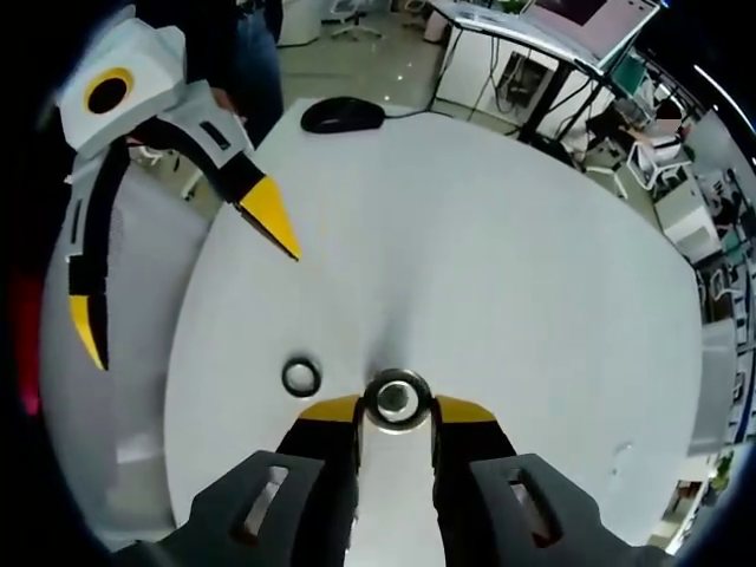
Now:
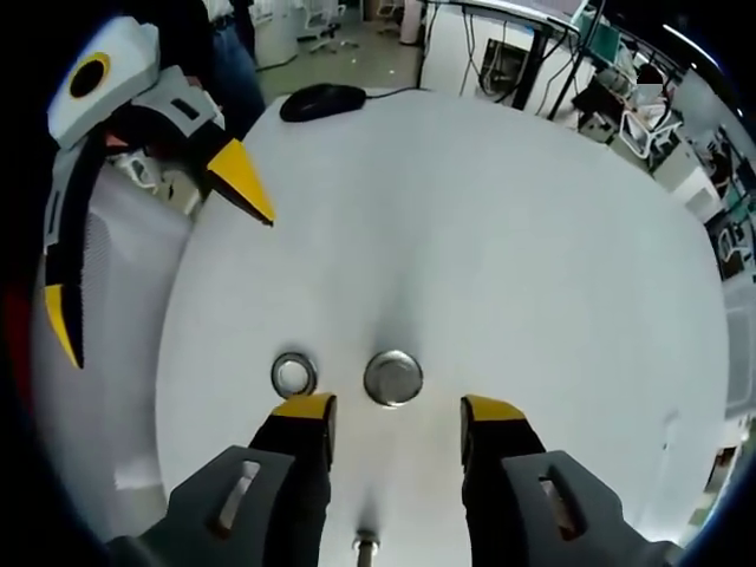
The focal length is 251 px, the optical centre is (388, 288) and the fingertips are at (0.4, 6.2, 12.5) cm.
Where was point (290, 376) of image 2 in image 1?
[299, 378]
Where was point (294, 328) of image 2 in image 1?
[304, 338]
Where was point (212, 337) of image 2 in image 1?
[226, 337]
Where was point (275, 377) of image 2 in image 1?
[286, 378]
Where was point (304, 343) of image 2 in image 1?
[312, 349]
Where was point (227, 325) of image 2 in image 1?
[241, 328]
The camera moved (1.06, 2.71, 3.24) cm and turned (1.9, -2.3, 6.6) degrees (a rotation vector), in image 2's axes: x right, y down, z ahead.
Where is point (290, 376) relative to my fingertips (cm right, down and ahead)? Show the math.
Same point in image 1: (299, 378)
Lens distortion: small
Corrected for the turn = (299, 378) rotated by (-1.9, 2.3, -6.6) degrees = (320, 395)
Shift in x = 320 − 290 = 30 px
Pixels from centre = 320 − 388 = -68 px
Depth = (focal length × move right − pixels from centre × move ahead) ÷ shift = (251 × 1.06 − (-68) × 3.24) ÷ 30 = (266.06 − (-220.32)) ÷ 30 = 486.38 ÷ 30 = 16.2 cm
Right of the camera ≈ -7.0 cm
Down from the camera ≈ 6.3 cm
From the fingertips = (right, down, depth) − fingertips = (-7.0, 6.3, 16.2) − (0.4, 6.2, 12.5) = (-7.4, 0.1, 3.7) cm
Would the fingertips close on that exact spot? no
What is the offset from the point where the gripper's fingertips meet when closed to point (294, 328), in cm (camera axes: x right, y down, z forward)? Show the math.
Same point in image 1: (304, 338)
Lens distortion: small
Corrected for the turn = (304, 338) rotated by (-1.9, 2.3, -6.6) degrees = (321, 355)
Shift in x = 321 − 294 = 27 px
Pixels from centre = 321 − 388 = -67 px
Depth = (focal length × move right − pixels from centre × move ahead) ÷ shift = (251 × 1.06 − (-67) × 3.24) ÷ 27 = (266.06 − (-217.08)) ÷ 27 = 483.14 ÷ 27 = 17.9 cm
Right of the camera ≈ -7.1 cm
Down from the camera ≈ 3.1 cm
From the fingertips = (right, down, depth) − fingertips = (-7.1, 3.1, 17.9) − (0.4, 6.2, 12.5) = (-7.5, -3.1, 5.4) cm
Would the fingertips close on that exact spot? no
